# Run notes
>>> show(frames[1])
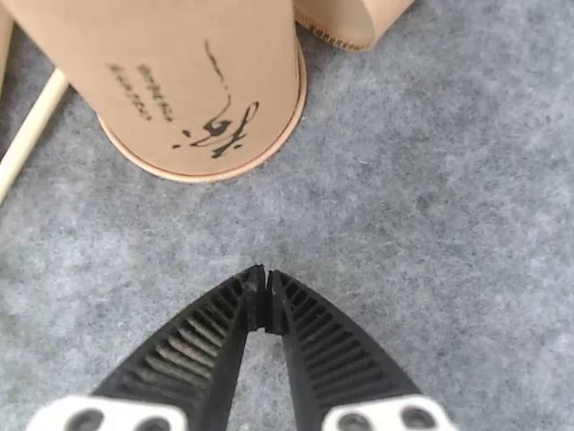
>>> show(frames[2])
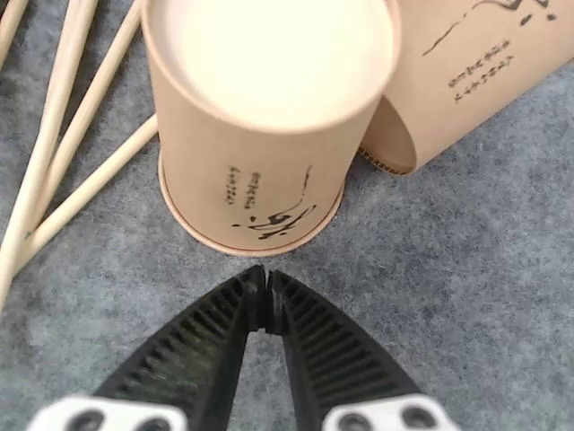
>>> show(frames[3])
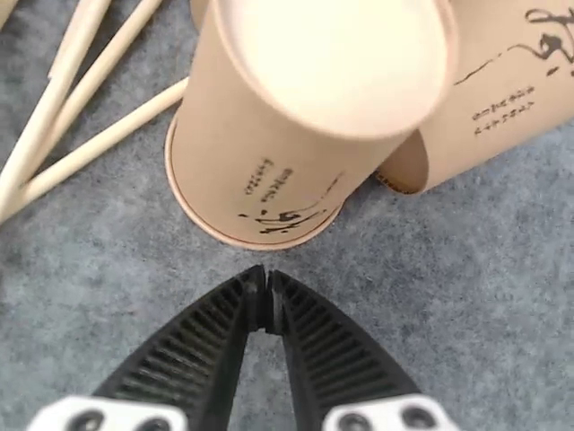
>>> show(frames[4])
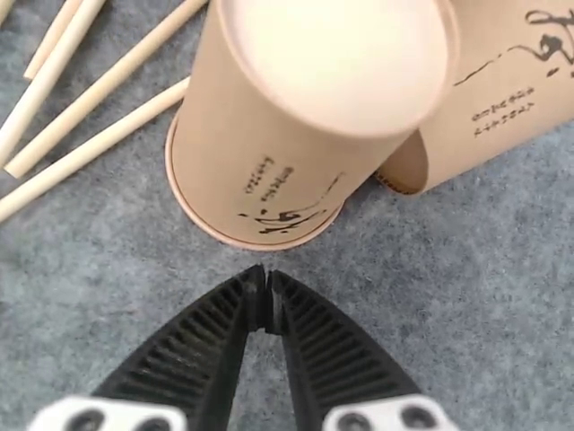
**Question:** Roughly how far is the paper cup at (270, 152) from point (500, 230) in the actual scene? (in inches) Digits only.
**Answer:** 5.4

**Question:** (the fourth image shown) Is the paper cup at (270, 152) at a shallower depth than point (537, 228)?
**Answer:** yes

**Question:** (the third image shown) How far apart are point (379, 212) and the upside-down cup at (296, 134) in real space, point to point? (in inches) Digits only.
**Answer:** 3.8

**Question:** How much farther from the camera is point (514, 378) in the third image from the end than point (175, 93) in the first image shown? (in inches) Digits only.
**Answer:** 2.8

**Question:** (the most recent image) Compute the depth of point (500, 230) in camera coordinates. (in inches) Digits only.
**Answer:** 7.3

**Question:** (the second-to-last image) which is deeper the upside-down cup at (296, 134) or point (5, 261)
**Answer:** point (5, 261)

